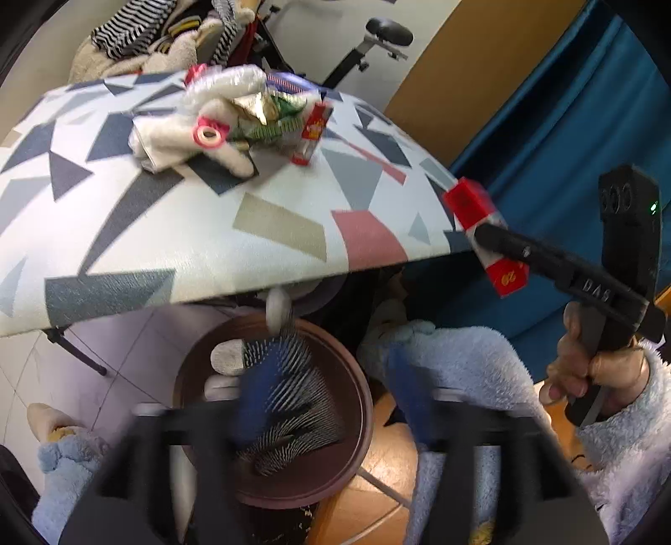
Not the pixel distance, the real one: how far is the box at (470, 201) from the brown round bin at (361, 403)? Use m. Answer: approx 0.292 m
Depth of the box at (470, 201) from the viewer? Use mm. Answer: I'd estimate 155 mm.
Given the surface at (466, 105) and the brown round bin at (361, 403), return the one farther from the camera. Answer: The farther one is the surface at (466, 105).
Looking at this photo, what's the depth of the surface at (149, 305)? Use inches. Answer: That's 5.7 in.
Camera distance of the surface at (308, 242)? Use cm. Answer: It's 22.7 cm away.
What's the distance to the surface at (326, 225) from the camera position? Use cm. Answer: Maybe 24.8 cm.
